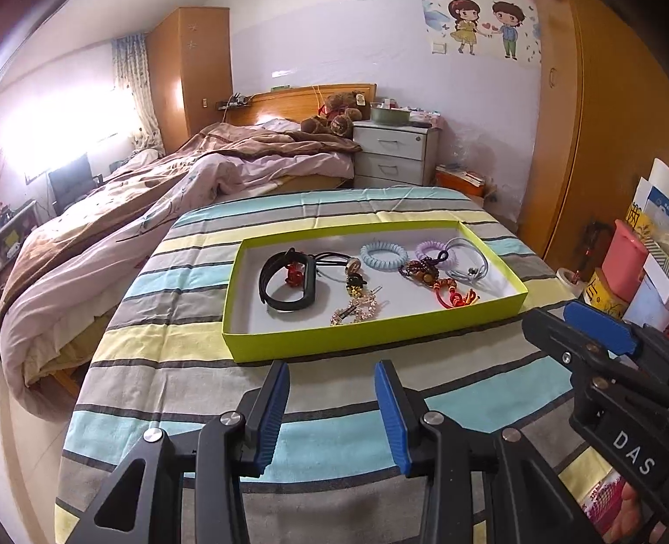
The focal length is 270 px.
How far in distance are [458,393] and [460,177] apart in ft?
4.918

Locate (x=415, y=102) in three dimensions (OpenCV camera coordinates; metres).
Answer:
(0.522, -1.131, 1.454)

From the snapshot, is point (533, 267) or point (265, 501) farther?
point (533, 267)

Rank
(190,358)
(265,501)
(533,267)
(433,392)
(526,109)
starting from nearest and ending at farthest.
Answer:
1. (265,501)
2. (433,392)
3. (190,358)
4. (533,267)
5. (526,109)

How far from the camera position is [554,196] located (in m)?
0.743

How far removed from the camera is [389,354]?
0.678ft

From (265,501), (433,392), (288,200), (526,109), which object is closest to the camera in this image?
(265,501)

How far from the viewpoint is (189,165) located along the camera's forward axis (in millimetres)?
1273

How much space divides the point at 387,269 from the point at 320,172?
1.006 meters

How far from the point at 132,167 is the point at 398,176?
91.00 inches

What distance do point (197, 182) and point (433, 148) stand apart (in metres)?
1.236

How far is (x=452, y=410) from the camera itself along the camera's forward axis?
160mm

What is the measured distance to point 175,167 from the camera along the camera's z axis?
1303 mm

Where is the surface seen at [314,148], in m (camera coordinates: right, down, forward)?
(-0.097, -0.610, 1.220)

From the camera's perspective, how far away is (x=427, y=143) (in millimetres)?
1209

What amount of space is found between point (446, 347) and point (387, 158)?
4.242 feet

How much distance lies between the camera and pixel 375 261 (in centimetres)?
29.4

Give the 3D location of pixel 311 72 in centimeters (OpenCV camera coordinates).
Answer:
(-17.9, -159.3, 168.5)

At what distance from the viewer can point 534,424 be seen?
0.135 meters

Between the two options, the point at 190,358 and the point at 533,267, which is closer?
the point at 190,358

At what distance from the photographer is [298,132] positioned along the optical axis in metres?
1.375

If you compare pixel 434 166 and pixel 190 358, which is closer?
pixel 190 358

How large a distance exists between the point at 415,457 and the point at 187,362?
0.205 m
